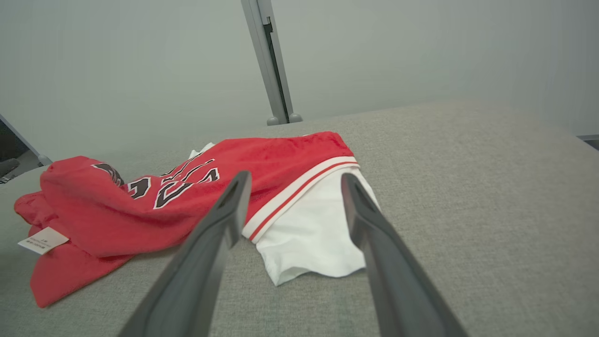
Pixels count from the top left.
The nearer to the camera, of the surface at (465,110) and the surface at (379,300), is the surface at (379,300).
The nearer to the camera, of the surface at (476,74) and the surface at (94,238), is the surface at (94,238).
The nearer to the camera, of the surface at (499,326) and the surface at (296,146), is the surface at (499,326).
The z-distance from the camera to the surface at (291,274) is 0.184 m.
